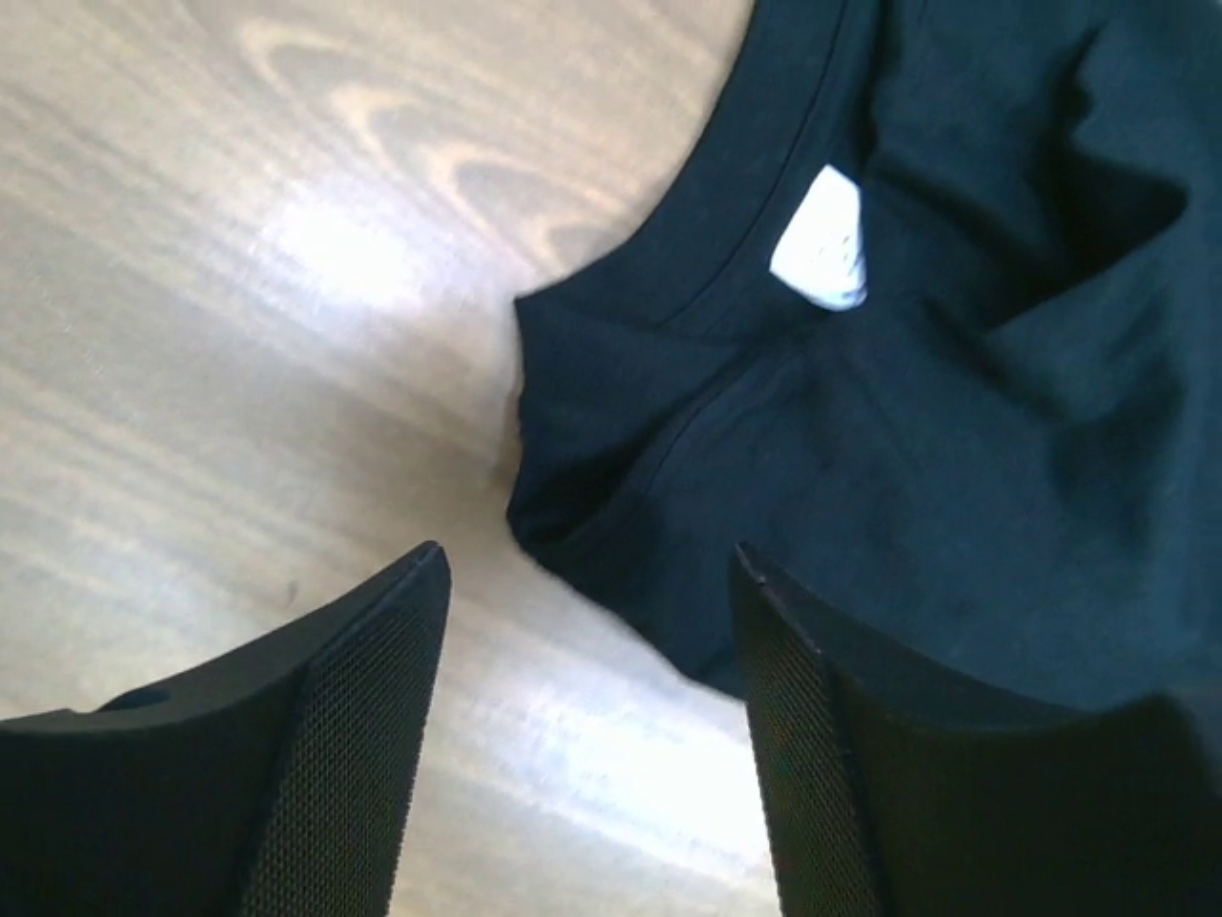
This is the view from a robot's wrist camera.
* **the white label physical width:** 23 millimetres
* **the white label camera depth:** 201 millimetres
